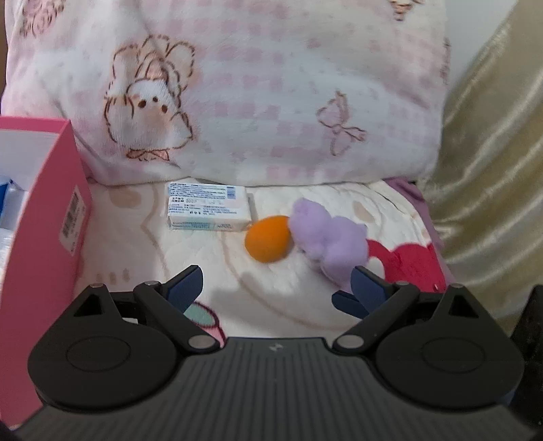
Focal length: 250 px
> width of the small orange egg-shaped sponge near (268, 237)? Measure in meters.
0.043 m
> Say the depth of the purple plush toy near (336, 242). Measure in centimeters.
24.4 cm
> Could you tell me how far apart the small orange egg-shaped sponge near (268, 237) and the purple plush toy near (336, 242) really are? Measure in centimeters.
6.9 cm
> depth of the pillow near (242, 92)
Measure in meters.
0.228 m
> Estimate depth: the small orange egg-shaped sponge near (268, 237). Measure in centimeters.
22.8 cm
